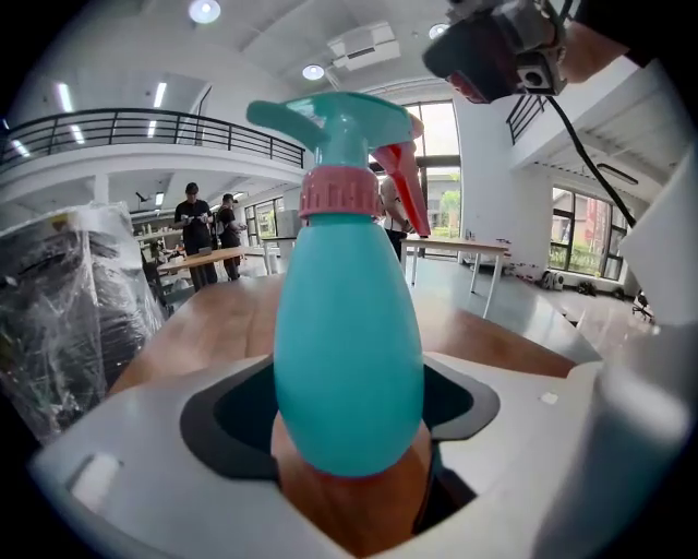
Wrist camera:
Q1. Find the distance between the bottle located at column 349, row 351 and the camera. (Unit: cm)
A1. 6.7

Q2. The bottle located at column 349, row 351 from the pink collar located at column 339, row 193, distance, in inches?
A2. 2.9

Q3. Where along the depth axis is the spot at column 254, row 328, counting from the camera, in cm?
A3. 24.8

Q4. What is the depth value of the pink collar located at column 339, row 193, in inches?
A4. 3.0

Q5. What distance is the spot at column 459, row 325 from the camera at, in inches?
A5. 9.4

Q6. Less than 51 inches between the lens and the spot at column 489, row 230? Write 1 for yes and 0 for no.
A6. 0

